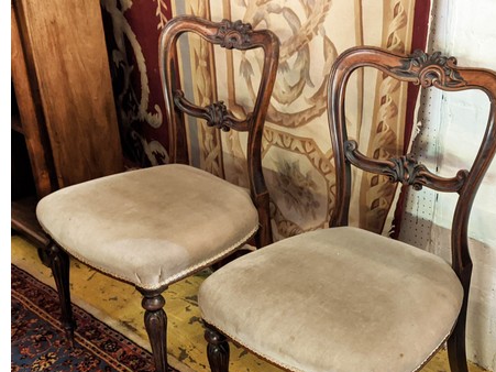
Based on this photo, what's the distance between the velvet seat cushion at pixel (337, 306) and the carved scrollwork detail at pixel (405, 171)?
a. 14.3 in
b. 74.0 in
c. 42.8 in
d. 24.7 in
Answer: a
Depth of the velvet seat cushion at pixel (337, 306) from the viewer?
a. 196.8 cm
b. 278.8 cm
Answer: a
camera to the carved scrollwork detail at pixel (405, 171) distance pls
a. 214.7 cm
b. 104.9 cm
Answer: a
